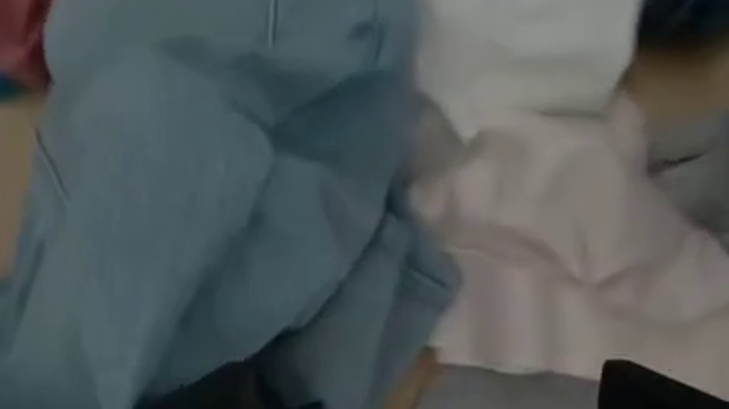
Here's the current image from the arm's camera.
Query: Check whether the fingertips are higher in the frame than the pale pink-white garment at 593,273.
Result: Nope.
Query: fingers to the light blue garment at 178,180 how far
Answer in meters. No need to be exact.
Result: The light blue garment at 178,180 is 0.16 m away.
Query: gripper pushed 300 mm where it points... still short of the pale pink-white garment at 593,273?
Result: nope
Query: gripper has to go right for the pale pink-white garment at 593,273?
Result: yep
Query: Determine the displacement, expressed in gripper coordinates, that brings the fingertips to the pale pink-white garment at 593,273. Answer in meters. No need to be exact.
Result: Move the gripper 0.10 m to the right, 0.05 m down and 0.18 m forward.
